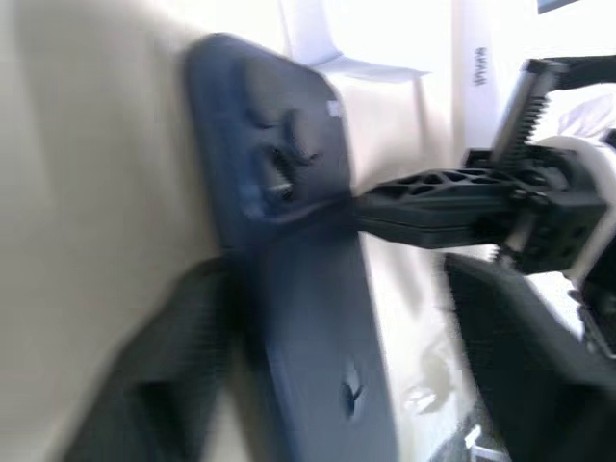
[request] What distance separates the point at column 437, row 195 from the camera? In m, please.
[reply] Roughly 0.144 meters.
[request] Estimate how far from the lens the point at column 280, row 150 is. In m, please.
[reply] Roughly 0.097 meters.
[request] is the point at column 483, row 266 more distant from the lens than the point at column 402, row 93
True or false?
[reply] False.
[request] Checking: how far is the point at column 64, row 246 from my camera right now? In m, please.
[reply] Roughly 0.073 meters.
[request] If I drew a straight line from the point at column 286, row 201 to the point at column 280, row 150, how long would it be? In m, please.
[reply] Roughly 0.013 meters.
